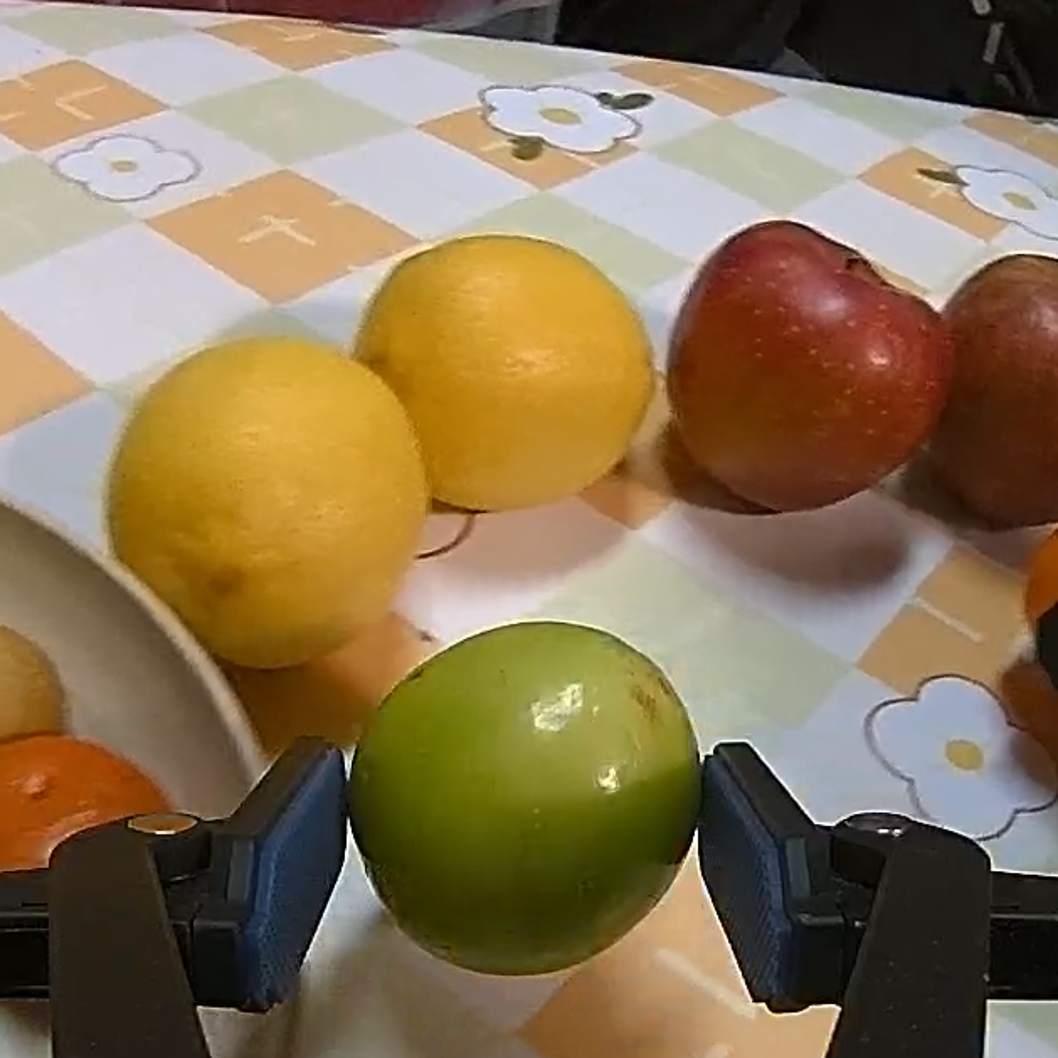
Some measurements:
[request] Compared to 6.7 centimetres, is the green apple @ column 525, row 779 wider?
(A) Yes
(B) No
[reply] B
